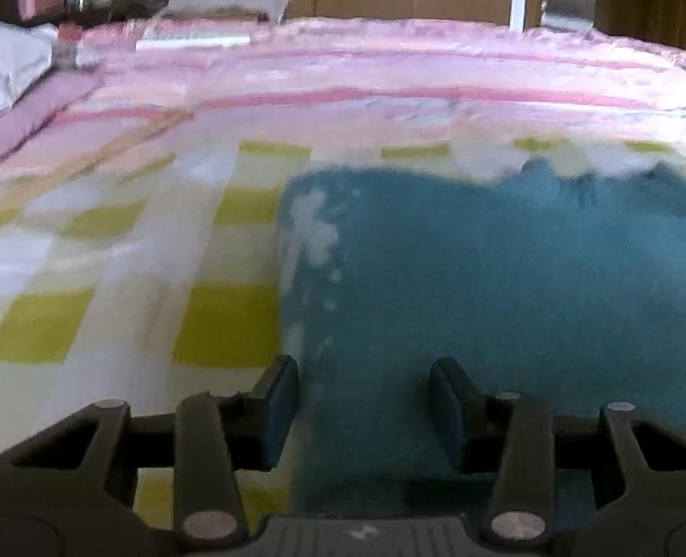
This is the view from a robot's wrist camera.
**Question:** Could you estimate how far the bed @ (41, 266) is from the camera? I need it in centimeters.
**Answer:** Seen from the camera, the bed @ (41, 266) lies at a depth of 27.2 centimetres.

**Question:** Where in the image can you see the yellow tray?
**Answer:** I'd need a view that shows the yellow tray, and this one doesn't.

